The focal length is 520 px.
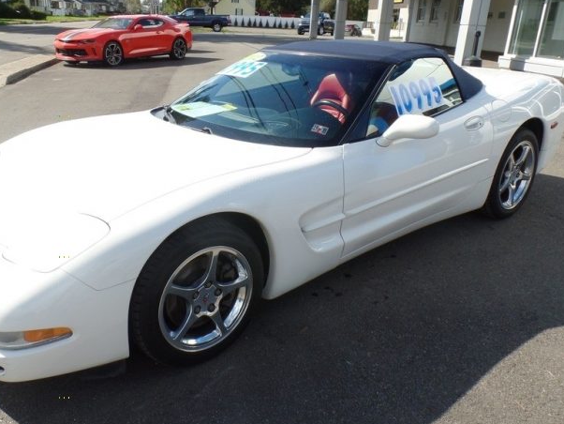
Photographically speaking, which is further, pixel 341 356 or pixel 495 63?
pixel 495 63

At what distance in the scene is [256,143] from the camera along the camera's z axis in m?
2.75

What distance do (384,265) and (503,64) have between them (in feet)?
46.3

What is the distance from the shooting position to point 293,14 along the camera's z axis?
249ft

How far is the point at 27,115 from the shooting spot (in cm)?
739

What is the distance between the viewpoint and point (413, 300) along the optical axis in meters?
3.09

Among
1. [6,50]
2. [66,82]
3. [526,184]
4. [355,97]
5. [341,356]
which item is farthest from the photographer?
[6,50]

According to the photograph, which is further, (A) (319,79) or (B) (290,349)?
(A) (319,79)

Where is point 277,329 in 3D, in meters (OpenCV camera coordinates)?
(-0.02, 0.62, 2.74)

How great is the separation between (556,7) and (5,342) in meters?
15.6

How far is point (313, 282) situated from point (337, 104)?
1.09 m

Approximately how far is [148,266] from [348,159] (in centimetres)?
127

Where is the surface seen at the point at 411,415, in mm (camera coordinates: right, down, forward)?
(543, 854, 2229)

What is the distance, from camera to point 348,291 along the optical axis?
3153 millimetres

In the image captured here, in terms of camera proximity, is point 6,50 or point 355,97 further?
point 6,50

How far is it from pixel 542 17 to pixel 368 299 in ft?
46.3

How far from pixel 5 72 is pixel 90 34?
300 centimetres

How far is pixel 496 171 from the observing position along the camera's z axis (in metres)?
3.97

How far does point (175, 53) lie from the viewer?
15468mm

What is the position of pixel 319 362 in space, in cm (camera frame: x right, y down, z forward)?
(18, 72, 251)

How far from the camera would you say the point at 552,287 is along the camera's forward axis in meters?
3.33

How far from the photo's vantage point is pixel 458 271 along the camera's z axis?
3.47 m

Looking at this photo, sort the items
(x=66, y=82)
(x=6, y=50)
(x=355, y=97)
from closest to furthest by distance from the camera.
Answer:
(x=355, y=97) → (x=66, y=82) → (x=6, y=50)
